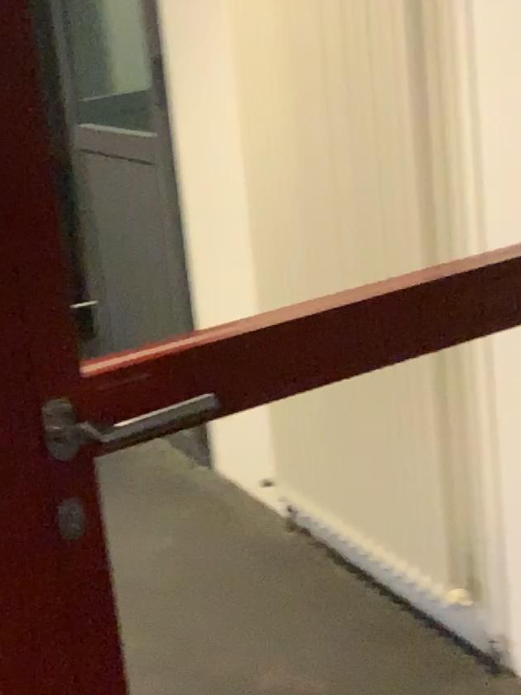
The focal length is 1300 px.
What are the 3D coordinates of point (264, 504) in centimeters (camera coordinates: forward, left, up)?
(369, -1, -44)

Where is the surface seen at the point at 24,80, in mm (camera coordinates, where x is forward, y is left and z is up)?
(1259, 231, 263)

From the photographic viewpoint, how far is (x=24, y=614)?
4.50ft

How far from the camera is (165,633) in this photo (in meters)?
3.10

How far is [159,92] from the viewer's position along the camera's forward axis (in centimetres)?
369

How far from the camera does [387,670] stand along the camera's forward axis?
9.37 feet

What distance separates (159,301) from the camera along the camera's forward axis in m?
4.18

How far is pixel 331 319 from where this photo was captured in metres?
1.53

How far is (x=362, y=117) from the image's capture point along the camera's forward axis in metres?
2.67

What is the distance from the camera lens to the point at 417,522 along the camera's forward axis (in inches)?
116

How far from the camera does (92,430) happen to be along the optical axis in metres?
1.38
